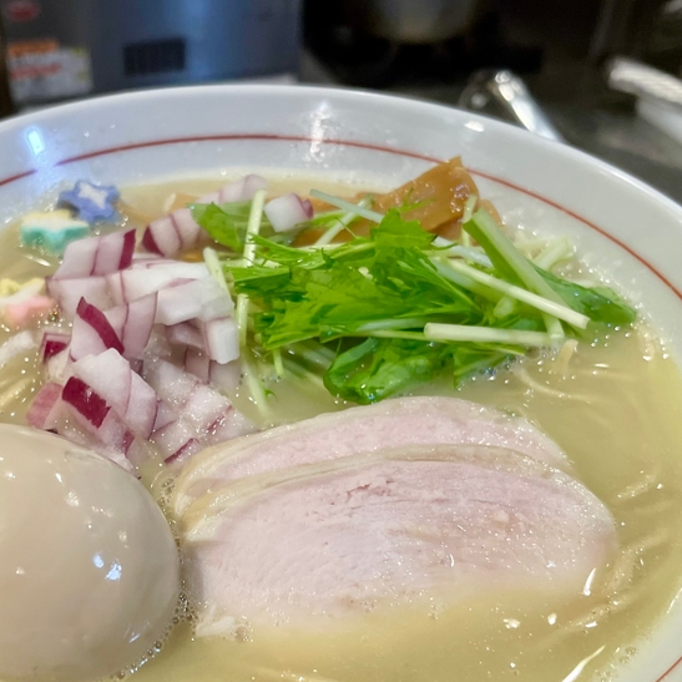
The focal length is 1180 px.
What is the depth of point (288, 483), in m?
0.210
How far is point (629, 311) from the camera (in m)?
0.250
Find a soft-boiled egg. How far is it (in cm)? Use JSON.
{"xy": [20, 554], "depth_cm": 17.7}
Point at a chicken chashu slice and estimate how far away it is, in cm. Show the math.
Position in the image: (389, 535)
Edges: (183, 554), (606, 509)
Apparent span = √((606 − 183)² + (554 − 509)²) = 425 px
Physical span ≈ 7.5 cm
Distance = focal length × physical span ÷ apparent span = 1180 × 7.5 ÷ 425 = 20.8 cm
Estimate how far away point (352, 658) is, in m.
0.196
